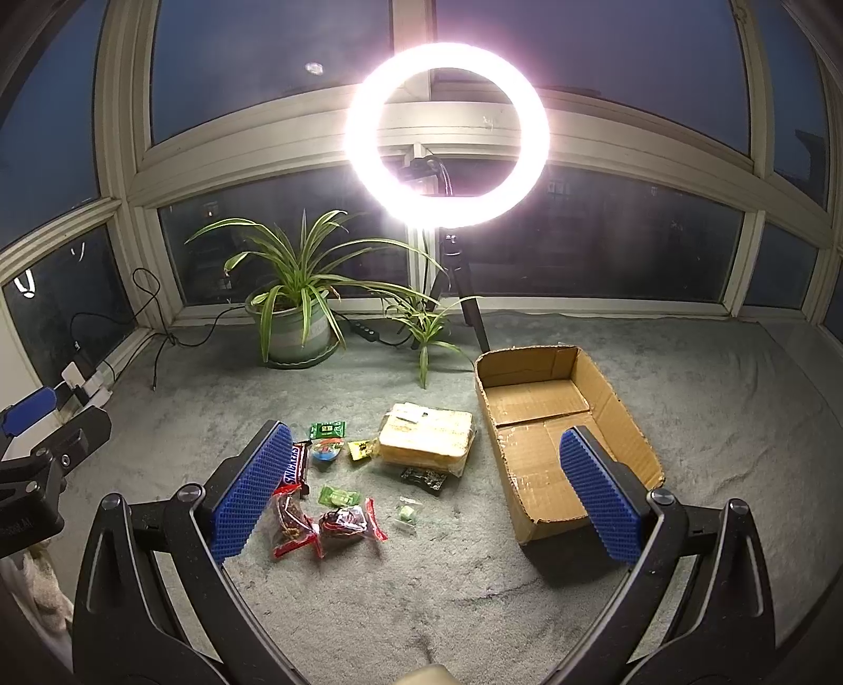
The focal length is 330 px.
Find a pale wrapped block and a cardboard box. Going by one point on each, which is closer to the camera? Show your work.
Pale wrapped block: at (427, 440), depth ≈ 35.6 cm
Cardboard box: at (542, 416), depth ≈ 41.3 cm
Compare the depths: 35.6 < 41.3
Closer: pale wrapped block
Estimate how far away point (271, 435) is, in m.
0.096
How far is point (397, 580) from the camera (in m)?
0.243
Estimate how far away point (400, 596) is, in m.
0.229
